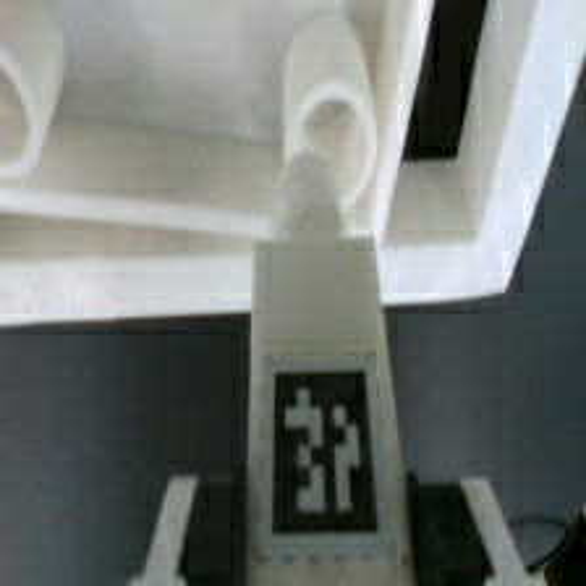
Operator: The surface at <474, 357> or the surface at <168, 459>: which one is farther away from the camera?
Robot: the surface at <168, 459>
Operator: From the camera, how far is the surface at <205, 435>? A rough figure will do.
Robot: roughly 278 millimeters
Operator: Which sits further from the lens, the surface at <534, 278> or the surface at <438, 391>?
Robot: the surface at <438, 391>
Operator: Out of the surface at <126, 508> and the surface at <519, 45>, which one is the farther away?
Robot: the surface at <126, 508>
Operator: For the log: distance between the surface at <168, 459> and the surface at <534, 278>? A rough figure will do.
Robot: roughly 237 millimeters
